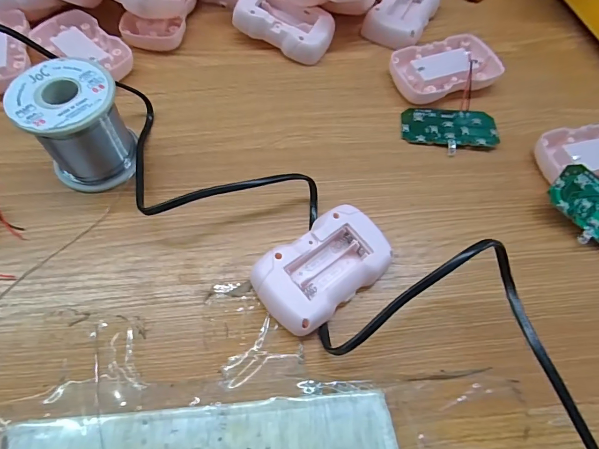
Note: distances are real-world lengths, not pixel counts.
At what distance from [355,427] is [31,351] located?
7.42 inches

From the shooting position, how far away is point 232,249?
9.74 inches

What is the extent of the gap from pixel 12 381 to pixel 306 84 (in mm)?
294

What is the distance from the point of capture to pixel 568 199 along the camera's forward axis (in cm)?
26.7

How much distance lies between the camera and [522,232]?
27.1 cm

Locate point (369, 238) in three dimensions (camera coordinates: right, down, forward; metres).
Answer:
(0.044, 0.009, 0.241)

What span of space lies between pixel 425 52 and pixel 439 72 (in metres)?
0.025

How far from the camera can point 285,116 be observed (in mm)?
304

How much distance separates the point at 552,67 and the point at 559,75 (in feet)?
0.034

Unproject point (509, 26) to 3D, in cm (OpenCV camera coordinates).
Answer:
(20.4, -19.3, 38.1)

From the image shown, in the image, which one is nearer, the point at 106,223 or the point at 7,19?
the point at 106,223

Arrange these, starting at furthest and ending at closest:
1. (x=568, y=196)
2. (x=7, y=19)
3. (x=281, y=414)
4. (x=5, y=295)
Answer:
(x=7, y=19), (x=568, y=196), (x=5, y=295), (x=281, y=414)

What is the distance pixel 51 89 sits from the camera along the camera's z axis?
0.722 feet

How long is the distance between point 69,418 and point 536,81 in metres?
0.432

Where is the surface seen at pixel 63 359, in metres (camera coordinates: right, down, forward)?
(-0.136, 0.078, 0.206)

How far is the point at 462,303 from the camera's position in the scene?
0.246 metres

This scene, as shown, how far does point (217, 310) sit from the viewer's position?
0.228 metres

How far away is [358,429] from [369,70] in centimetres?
28.3

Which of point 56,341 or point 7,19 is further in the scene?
point 7,19

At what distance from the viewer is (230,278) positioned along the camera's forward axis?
23.8cm

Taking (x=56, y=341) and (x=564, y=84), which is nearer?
(x=56, y=341)

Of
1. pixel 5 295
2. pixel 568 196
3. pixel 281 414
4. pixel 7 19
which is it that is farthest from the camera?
pixel 7 19

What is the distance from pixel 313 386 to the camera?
209 millimetres
